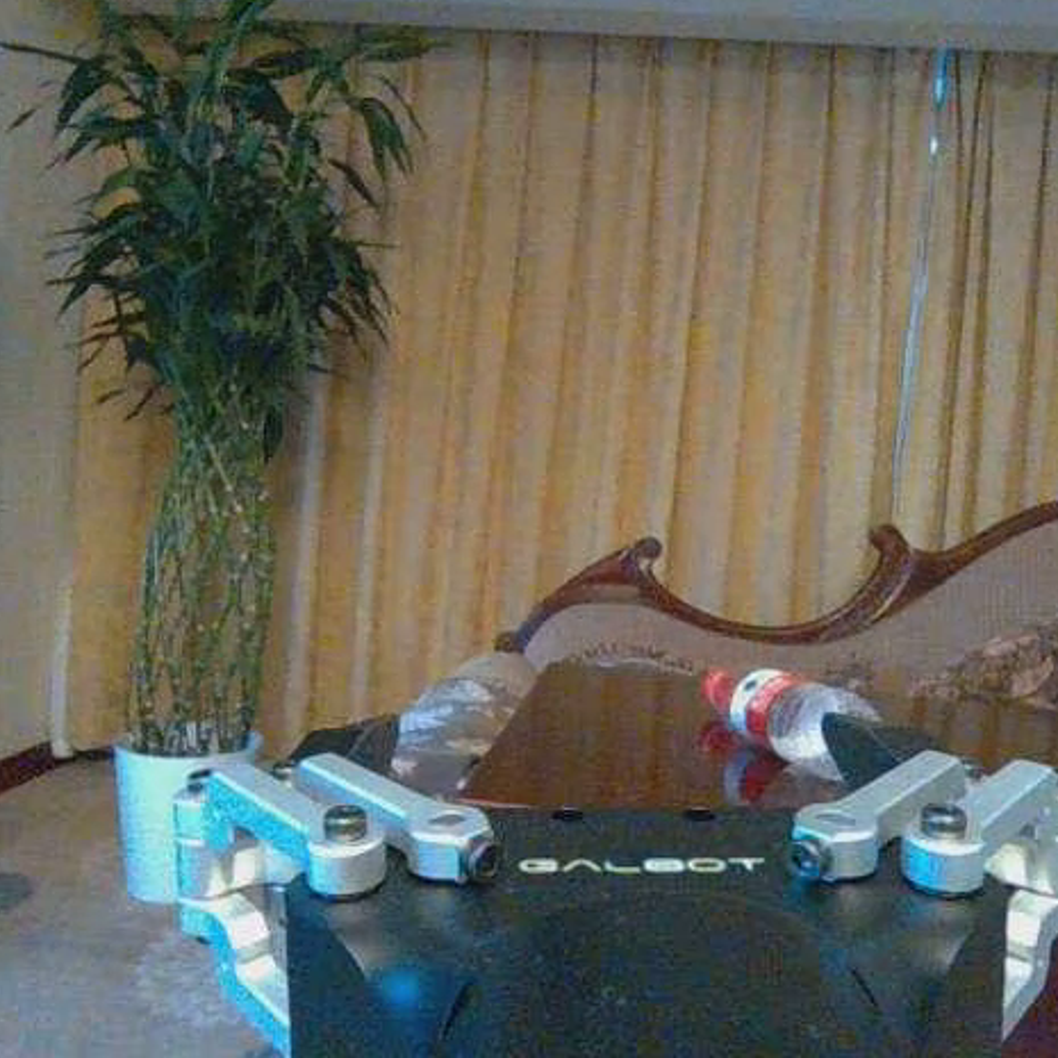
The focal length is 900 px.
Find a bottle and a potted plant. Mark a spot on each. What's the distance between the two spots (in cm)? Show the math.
Bottle: pixel (774, 706), depth ≈ 67.0 cm
Potted plant: pixel (228, 267), depth ≈ 194.1 cm
Offset across the image ≈ 113.5 cm
Depth offset = 194.1 - 67.0 = 127.1 cm
Straight-line distance = √(offset across the image² + depth offset²) = √(113.5² + 127.1²) = 170.4 cm
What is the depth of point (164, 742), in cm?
204.7
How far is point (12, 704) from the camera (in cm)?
257.7
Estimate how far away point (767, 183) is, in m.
2.571
